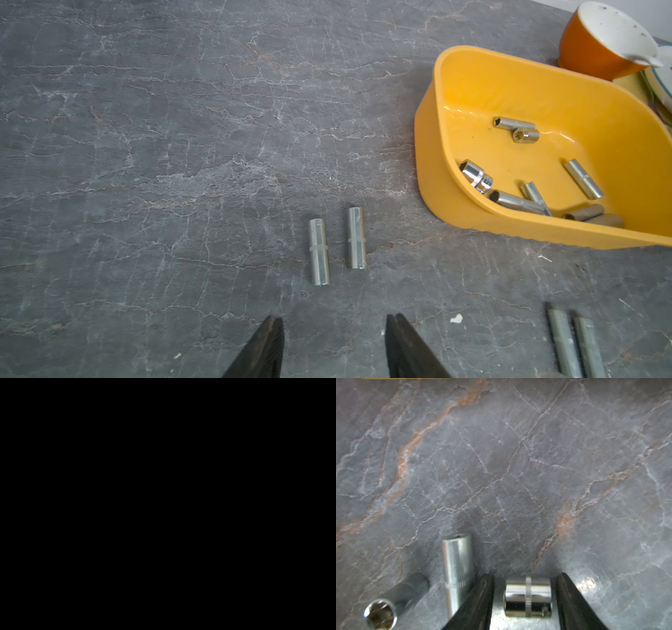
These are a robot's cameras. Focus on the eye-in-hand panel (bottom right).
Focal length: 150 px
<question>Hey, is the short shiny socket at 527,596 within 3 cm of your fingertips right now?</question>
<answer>yep</answer>
